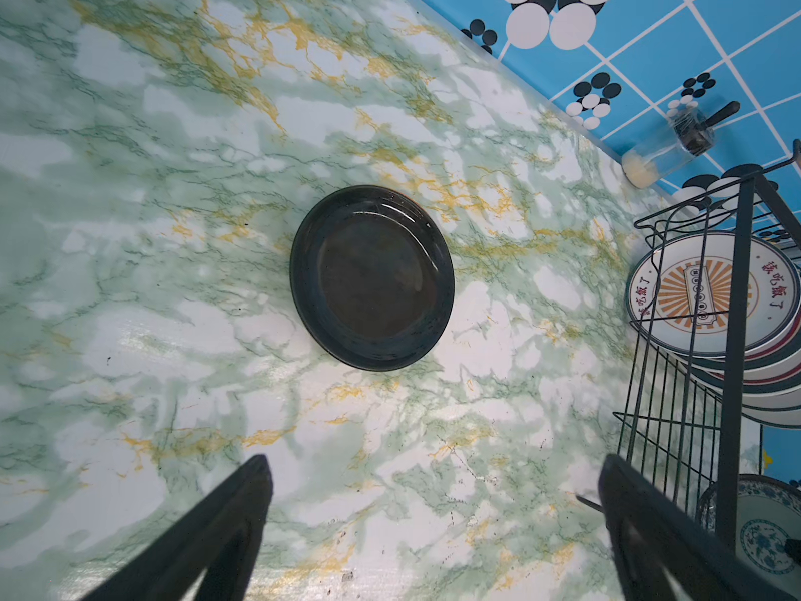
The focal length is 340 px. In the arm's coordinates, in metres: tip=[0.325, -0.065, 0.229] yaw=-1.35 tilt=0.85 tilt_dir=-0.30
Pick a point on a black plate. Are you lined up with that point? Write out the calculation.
Black plate: pixel (370, 264)
Going straight down, the gripper lands at: (300, 404)
Error right in the picture ≈ 0.047 m
Error up in the picture ≈ 0.114 m
Picture right, in the arm's axes = (cos(yaw), sin(yaw)) = (cos(-1.35), sin(-1.35)) = (0.219, -0.976)
Picture up, in the arm's axes = (-sin(yaw), cos(yaw)) = (0.976, 0.219)
Move = error right × picture right + error up × picture up = 0.047 × (0.219, -0.976) + 0.114 × (0.976, 0.219) = (0.122, -0.021) m
Goal = tip + move = (0.325, -0.065) + (0.122, -0.021) = (0.447, -0.086) m
Distance to move = √(0.122² + (-0.021)²) = 0.124 m
Lined up (within 0.02 m)? 0.124 ≥ 0.02, so no
